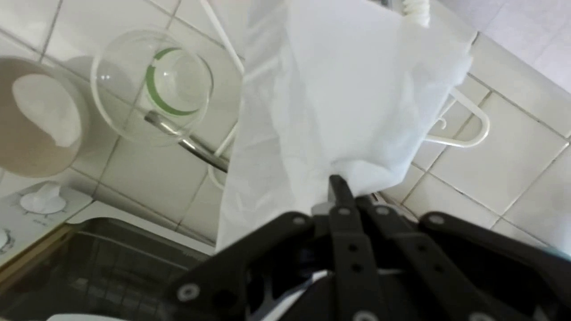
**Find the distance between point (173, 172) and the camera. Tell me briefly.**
The distance from the camera to point (173, 172) is 0.401 metres.

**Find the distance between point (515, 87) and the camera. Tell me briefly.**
The distance from the camera to point (515, 87) is 0.353 metres.

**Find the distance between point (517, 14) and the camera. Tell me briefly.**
The distance from the camera to point (517, 14) is 0.350 metres.

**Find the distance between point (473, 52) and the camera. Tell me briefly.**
The distance from the camera to point (473, 52) is 0.343 metres.

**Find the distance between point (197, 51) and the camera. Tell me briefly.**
The distance from the camera to point (197, 51) is 0.356 metres.

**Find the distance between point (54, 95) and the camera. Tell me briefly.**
The distance from the camera to point (54, 95) is 0.367 metres.

